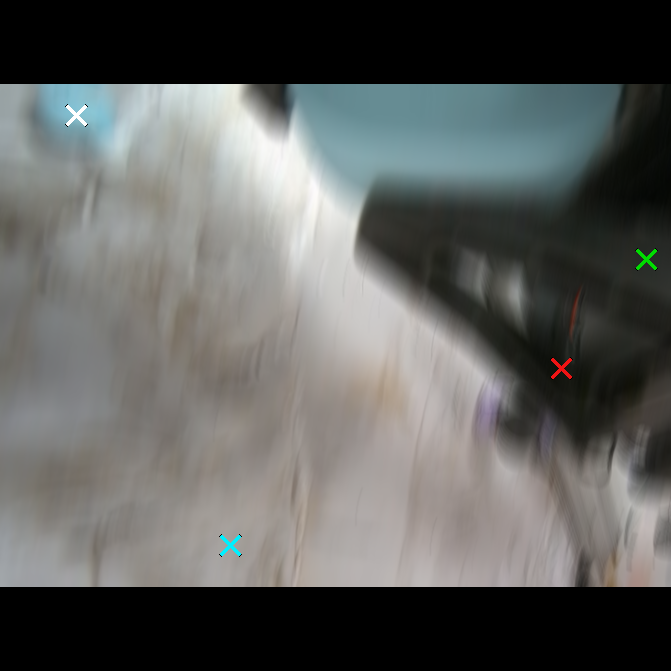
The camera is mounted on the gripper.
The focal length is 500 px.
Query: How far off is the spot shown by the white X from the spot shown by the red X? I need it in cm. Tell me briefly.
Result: About 17.5 centimetres apart.
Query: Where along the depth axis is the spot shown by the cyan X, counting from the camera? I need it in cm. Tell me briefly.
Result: Looks like 27.0 centimetres.
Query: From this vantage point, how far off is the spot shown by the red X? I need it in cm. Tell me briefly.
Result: Depth: 11.7 centimetres.
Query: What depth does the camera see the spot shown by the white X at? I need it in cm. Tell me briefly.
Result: Somewhere near 19.6 centimetres.
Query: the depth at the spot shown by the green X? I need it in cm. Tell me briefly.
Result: Estimated at 7.7 centimetres.
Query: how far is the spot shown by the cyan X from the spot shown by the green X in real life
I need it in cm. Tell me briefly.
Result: About 24.8 centimetres apart.
